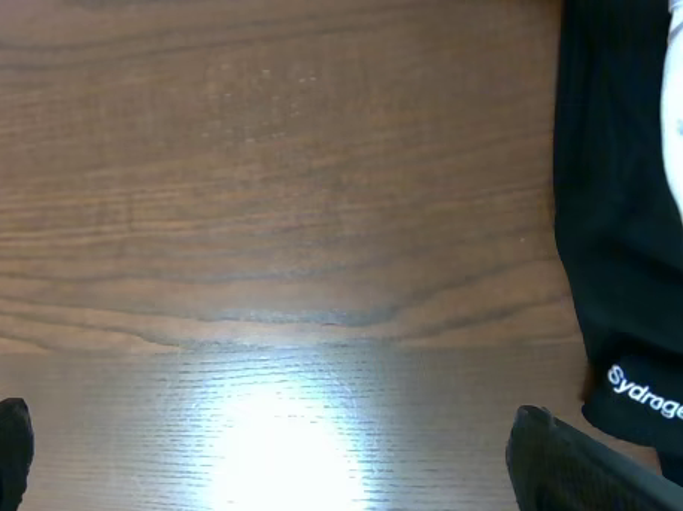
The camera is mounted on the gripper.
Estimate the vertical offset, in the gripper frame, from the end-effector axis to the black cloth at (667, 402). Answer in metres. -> 0.095 down
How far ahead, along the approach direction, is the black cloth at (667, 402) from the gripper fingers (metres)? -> 0.123
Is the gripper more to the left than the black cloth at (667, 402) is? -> yes
